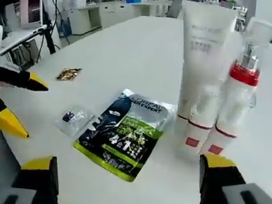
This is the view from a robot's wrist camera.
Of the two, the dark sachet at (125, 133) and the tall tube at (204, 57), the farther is the dark sachet.
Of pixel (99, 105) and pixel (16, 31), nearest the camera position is pixel (99, 105).
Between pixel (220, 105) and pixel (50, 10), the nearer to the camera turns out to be pixel (220, 105).
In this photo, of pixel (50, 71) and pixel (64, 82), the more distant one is pixel (50, 71).
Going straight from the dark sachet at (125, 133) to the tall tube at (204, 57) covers 0.159 meters.
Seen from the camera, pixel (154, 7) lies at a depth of 2.541 meters.
